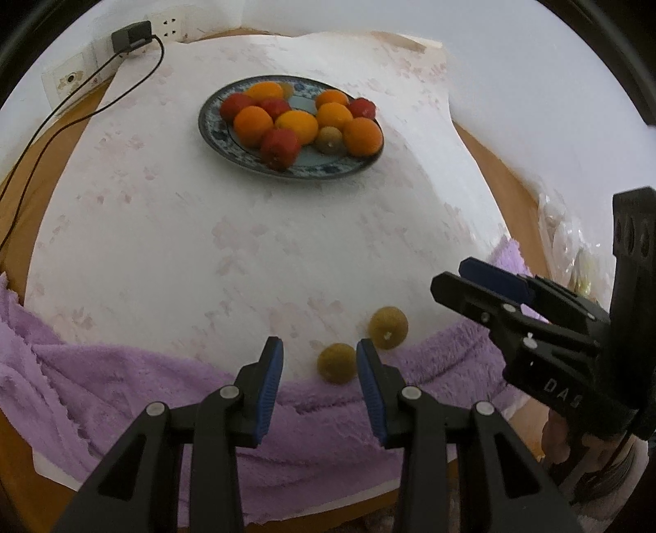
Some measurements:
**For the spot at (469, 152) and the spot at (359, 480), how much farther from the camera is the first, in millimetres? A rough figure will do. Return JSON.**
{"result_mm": 189}

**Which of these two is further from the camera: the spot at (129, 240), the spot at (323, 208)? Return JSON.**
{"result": "spot at (323, 208)"}

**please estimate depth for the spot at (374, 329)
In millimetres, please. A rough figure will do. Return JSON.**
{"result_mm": 151}

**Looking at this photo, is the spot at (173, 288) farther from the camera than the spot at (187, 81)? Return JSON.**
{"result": false}

